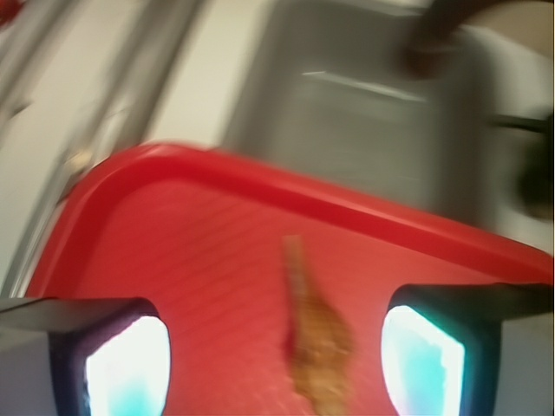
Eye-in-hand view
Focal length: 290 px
[request] the depth at the shell at (316, 342)? A rough figure will do.
[reply] 0.17 m.
[request] How far back from the lens is the tray at (174, 225)? A rough figure will do.
[reply] 0.19 m.
[request] Pixel (340, 272) from the shell at (316, 342), distance? A rough figure will do.
[reply] 0.05 m.
[request] Depth to pixel (352, 282), please. A rough figure will do.
[reply] 0.18 m.
[request] What distance separates pixel (376, 335) from the camera? A rough figure will do.
[reply] 0.18 m.
